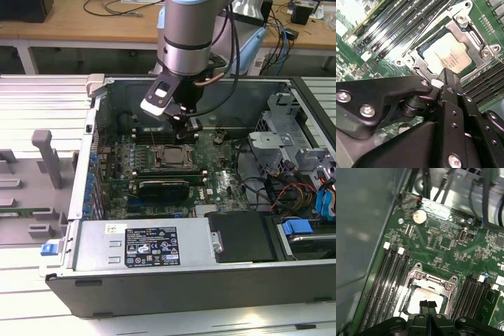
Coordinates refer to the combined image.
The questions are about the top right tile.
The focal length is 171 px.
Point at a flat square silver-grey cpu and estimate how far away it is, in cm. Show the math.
Position in the image: (448, 54)
Endpoints: (430, 70), (464, 44)
Size in pixels = sqrt((464 - 430)^2 + (70 - 44)^2) = 43 px
True size: about 4.6 cm
Depth = focal length * true size / size in pixels = 171 * 4.6 / 43 = 18.3 cm
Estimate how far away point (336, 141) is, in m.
0.066
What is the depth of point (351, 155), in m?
0.062
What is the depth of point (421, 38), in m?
0.181
